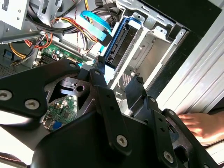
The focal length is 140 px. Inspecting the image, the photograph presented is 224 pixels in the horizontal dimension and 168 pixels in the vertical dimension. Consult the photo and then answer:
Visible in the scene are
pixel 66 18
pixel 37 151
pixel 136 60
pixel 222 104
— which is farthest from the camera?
pixel 222 104

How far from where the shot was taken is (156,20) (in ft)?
0.566

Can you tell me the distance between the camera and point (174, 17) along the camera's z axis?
0.165 metres

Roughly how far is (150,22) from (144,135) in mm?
159

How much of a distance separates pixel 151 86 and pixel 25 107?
0.567 ft

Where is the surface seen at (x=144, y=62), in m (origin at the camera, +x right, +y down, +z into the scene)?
(0.081, -0.050, 0.337)

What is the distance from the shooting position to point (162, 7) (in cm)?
16.1

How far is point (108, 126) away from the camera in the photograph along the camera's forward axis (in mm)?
67

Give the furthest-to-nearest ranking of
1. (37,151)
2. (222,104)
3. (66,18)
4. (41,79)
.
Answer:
(222,104)
(66,18)
(41,79)
(37,151)

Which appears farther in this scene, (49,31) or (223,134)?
(223,134)

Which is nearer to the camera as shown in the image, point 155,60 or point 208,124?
point 155,60

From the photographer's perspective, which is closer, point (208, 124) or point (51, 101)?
point (51, 101)

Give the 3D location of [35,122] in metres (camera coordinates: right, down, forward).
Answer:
(-0.034, 0.018, 0.062)

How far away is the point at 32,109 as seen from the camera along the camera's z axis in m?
0.061

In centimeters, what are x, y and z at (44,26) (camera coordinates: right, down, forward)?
(-12.5, -10.6, 25.7)

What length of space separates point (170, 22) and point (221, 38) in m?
0.251

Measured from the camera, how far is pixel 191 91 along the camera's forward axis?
39.2cm

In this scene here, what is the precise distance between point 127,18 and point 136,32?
2.2 cm

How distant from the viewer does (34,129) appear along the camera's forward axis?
6.3cm

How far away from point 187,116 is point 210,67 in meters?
0.147

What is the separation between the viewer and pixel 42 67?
0.087 m

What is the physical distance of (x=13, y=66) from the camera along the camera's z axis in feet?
1.144

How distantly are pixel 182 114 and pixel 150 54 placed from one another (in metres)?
0.218
